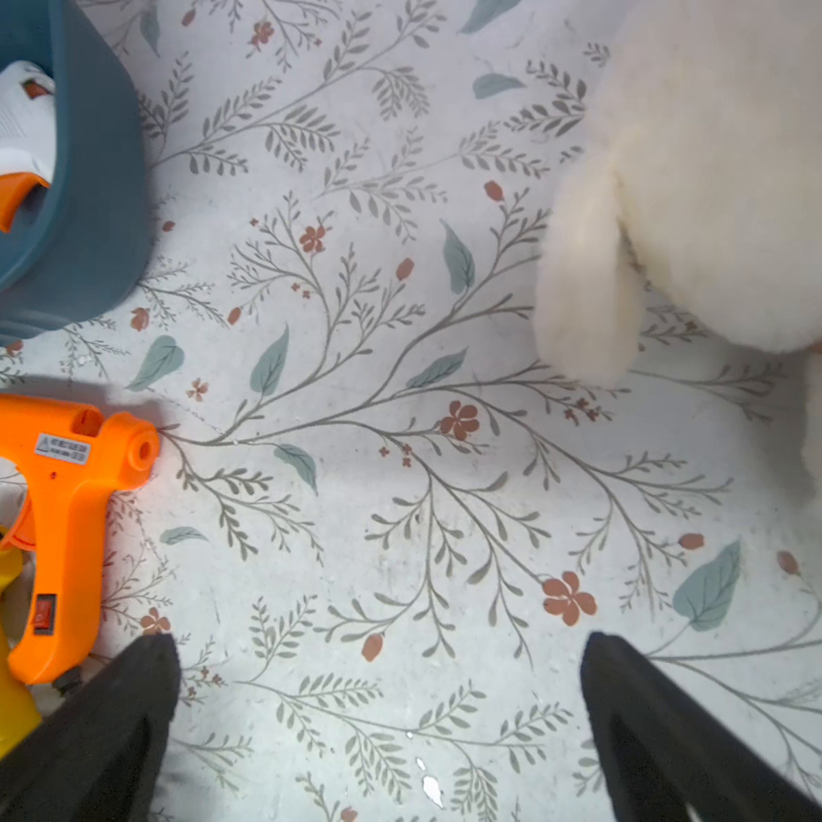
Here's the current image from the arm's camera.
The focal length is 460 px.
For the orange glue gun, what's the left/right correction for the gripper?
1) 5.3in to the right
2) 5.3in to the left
2
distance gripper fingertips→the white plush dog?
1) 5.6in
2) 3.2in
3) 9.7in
1
